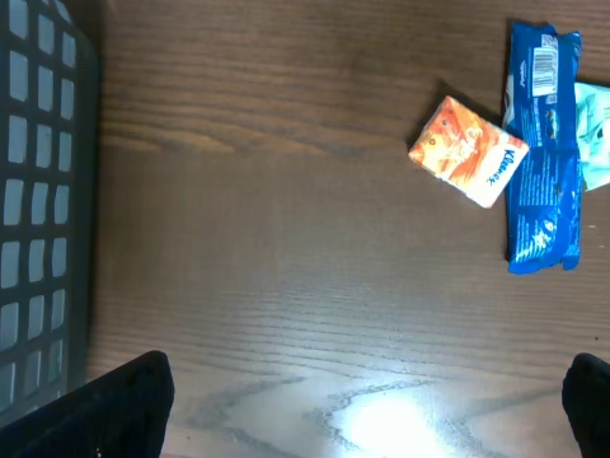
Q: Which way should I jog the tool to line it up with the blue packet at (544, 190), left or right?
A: From what I can see, right.
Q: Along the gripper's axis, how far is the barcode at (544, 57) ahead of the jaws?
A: Roughly 10 in.
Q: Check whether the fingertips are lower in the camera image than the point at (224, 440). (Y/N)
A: N.
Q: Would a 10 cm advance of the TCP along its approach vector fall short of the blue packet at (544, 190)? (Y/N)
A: Y
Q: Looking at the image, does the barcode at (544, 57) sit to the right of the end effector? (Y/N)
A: Y
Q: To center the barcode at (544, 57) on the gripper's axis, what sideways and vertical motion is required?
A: It's 5 in to the right and 2 in up in the gripper's frame.
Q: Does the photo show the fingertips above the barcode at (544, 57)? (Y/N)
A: N.
